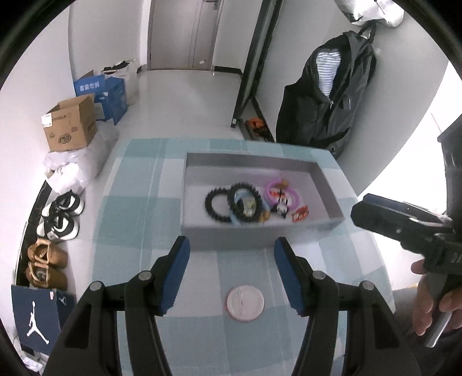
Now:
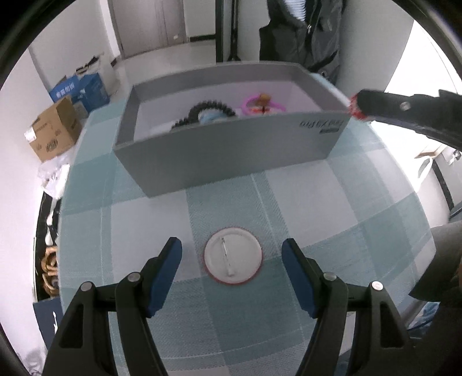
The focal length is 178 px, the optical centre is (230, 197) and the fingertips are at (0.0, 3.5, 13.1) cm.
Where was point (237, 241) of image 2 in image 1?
[249, 294]
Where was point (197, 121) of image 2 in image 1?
[233, 200]
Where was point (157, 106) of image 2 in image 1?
[200, 171]
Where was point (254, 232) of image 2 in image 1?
[261, 290]
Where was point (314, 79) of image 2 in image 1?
[326, 179]
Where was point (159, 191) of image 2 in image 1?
[196, 249]
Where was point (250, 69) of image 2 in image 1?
[280, 161]
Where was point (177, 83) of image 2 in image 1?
[220, 157]
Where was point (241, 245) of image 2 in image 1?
[252, 297]
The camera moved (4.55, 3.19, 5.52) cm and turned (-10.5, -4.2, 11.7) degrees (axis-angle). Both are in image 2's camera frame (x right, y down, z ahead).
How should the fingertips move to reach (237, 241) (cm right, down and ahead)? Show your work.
Match in image 1: (249, 294)
Lens distortion: too large to triangulate
Depth by eye: about 12.4 cm
Right of the camera = (x - centre x) * depth / focal length = (237 - 230) * 12.4 / 178 = 0.5 cm
Down from the camera = (y - centre y) * depth / focal length = (241 - 197) * 12.4 / 178 = 3.1 cm
Offset = (right, down, depth) - fingertips = (0.5, 3.1, 12.4) - (0.0, 3.5, 13.1) = (0.5, -0.4, -0.7) cm
Between the fingers? yes
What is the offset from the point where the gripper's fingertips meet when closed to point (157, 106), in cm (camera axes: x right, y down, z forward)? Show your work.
Match in image 1: (200, 171)
Lens distortion: too large to triangulate
Depth by eye: about 15.9 cm
Right of the camera: about -7.8 cm
Down from the camera: about -9.6 cm
Offset = (right, down, depth) - fingertips = (-7.8, -9.6, 15.9) - (0.0, 3.5, 13.1) = (-7.8, -13.1, 2.8) cm
Between the fingers? no
